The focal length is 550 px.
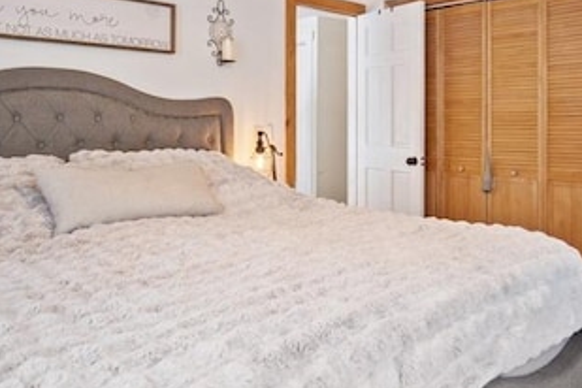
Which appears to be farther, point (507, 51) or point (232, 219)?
point (507, 51)

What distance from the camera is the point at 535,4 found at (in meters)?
3.43

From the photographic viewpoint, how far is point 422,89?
393 cm

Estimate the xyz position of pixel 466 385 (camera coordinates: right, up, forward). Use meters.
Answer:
(0.42, -0.45, 1.34)

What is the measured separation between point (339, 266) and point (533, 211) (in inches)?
98.6

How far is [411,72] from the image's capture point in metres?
3.97

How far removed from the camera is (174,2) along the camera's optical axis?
336 cm

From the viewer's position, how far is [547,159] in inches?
138

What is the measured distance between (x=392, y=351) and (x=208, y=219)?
1.40 meters

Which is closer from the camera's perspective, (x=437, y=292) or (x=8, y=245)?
(x=437, y=292)

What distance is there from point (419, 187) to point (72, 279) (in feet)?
9.60

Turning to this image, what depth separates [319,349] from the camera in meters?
1.09

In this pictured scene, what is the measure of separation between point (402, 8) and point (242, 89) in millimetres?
1376

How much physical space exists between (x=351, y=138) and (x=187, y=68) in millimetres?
1612

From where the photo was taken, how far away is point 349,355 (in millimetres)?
1109

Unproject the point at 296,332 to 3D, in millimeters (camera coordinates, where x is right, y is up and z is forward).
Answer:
(16, -265, 1120)

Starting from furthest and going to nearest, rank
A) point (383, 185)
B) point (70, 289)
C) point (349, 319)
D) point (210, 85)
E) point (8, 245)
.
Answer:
point (383, 185) > point (210, 85) > point (8, 245) > point (70, 289) > point (349, 319)

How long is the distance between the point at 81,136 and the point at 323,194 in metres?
3.00

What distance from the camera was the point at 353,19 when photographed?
4.39m

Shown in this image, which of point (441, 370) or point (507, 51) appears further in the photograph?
point (507, 51)

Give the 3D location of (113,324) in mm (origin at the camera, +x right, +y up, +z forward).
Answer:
(-353, -259, 1201)

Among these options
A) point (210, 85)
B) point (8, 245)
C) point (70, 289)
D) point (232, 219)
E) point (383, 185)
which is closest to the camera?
point (70, 289)

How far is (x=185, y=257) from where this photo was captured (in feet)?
5.78
